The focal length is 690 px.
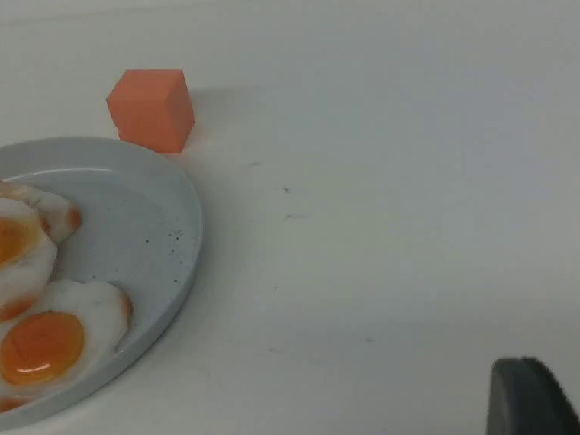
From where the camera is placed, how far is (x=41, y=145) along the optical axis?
0.39 meters

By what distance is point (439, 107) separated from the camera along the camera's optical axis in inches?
15.94

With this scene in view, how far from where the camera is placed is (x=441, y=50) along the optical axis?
1.486 ft

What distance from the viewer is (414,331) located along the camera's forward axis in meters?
0.29

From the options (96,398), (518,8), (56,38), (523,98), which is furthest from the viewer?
(56,38)

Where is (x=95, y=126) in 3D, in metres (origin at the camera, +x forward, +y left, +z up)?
(0.435, 0.119, 0.056)

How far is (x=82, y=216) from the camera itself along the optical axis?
1.201ft

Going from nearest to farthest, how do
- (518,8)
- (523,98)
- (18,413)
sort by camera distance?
(18,413)
(523,98)
(518,8)

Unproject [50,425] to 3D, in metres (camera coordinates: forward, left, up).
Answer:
(0.274, 0.094, -0.082)

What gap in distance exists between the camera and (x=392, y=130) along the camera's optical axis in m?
0.39

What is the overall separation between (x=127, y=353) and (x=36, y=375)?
0.04 metres

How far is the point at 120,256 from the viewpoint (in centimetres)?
34.0

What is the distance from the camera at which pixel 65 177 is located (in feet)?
1.28

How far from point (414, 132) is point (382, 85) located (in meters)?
0.06

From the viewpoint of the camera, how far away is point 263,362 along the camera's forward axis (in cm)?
28.5

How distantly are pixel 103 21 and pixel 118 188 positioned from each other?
217mm

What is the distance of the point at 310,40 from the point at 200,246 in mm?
226

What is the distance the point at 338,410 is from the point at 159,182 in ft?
0.54

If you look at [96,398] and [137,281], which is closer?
[96,398]

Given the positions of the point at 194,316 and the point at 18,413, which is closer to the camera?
the point at 18,413

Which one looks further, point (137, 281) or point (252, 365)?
point (137, 281)

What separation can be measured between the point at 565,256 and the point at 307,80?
20.6 centimetres

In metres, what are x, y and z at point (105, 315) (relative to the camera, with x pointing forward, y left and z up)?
(0.304, 0.080, -0.043)
